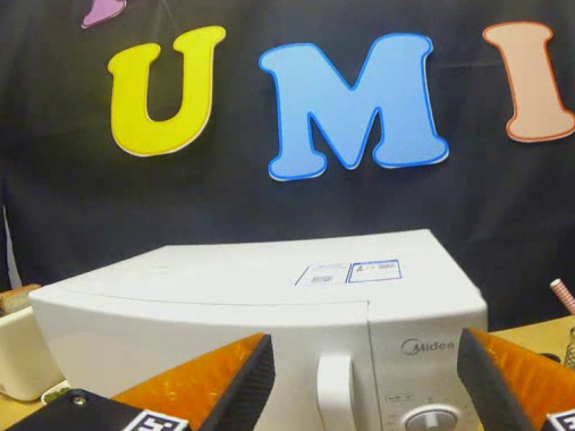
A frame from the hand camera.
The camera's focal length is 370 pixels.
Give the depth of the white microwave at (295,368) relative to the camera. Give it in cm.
23.0 cm
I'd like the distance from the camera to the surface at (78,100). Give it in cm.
79.9 cm
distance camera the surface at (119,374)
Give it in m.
0.275 m
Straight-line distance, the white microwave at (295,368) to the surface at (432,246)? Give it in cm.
21.2 cm
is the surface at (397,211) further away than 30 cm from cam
yes
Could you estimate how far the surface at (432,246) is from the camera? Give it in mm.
361 mm
